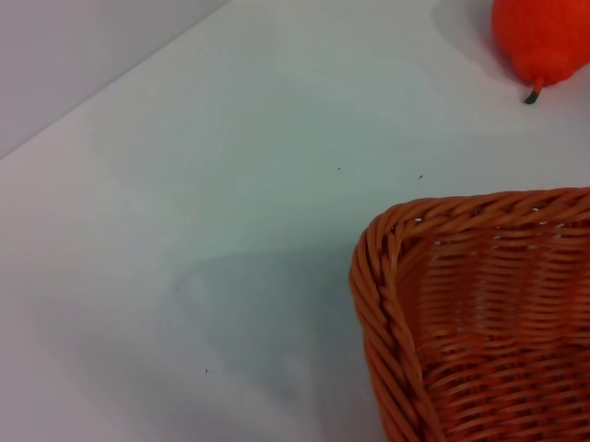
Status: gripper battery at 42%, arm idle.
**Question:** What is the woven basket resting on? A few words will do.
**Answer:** A white tabletop

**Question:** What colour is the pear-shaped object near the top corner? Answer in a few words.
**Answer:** Bright red

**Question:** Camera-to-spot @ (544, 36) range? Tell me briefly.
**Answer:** The spot @ (544, 36) is at a depth of 37.8cm.

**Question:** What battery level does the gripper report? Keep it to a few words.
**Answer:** 42%

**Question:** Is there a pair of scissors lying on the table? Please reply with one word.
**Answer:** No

